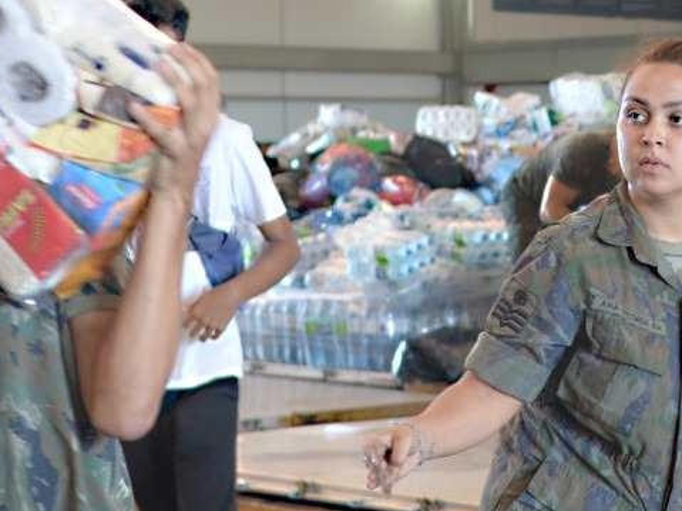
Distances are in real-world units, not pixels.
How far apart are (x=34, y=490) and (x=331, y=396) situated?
17.7ft

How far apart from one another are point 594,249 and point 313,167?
27.5ft

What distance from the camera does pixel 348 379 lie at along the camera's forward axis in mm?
7959

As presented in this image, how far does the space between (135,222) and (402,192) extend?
8567 millimetres

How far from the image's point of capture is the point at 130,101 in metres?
2.02

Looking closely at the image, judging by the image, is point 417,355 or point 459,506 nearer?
point 459,506

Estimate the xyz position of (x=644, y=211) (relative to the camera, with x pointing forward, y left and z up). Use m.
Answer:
(3.13, -0.47, 0.07)

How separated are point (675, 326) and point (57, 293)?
48.3 inches

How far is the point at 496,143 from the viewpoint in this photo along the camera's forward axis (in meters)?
11.6

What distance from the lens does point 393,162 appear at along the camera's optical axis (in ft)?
37.0

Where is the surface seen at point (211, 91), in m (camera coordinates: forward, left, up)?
(2.06, 0.13, 0.16)

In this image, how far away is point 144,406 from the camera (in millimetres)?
2088

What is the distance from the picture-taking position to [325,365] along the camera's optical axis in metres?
8.38

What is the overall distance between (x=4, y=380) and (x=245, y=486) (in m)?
3.71

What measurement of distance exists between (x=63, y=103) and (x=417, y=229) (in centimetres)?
678

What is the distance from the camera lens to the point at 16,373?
84.6 inches

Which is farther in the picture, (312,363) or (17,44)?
(312,363)

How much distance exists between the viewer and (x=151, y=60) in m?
2.03

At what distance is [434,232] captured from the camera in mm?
8577

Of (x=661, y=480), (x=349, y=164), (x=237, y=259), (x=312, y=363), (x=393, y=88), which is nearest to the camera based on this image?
(x=661, y=480)

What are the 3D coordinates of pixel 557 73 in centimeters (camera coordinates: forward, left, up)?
(2013, -213, 180)

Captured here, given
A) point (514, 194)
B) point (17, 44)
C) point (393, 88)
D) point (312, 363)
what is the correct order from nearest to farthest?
point (17, 44) → point (514, 194) → point (312, 363) → point (393, 88)

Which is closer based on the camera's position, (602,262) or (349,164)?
(602,262)
